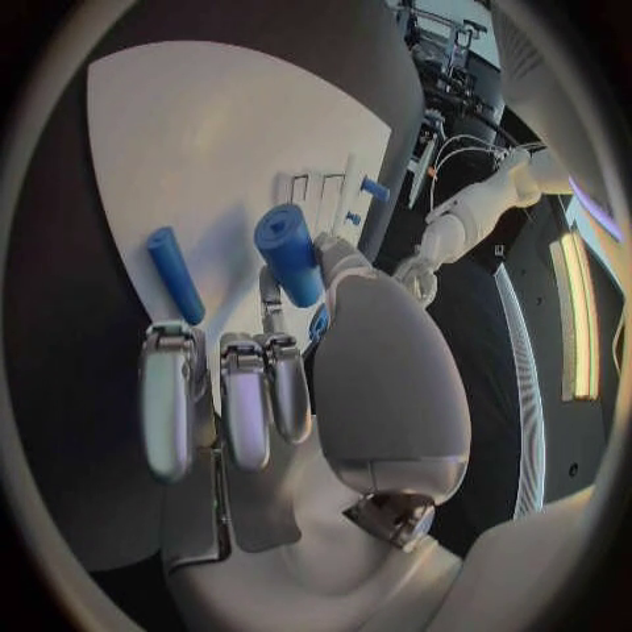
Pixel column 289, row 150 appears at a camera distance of 11.1 cm.
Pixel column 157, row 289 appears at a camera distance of 7.9 cm.
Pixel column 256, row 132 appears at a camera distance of 8.4 cm.
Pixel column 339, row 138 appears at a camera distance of 14.7 cm.
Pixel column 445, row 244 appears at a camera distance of 33.0 cm.
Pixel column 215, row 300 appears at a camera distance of 12.4 cm.
